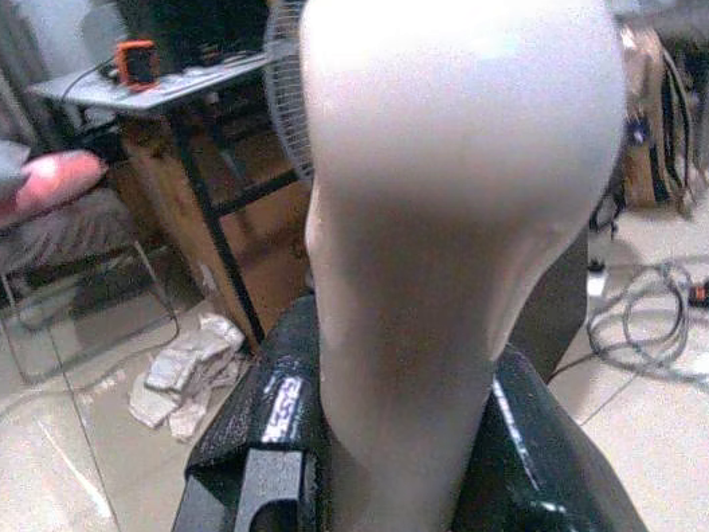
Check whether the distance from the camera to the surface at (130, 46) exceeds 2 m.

No

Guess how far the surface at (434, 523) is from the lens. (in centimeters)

7.2 cm

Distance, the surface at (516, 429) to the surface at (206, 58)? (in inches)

46.4 in

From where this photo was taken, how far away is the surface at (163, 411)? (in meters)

1.223 m

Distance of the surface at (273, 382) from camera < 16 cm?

Yes

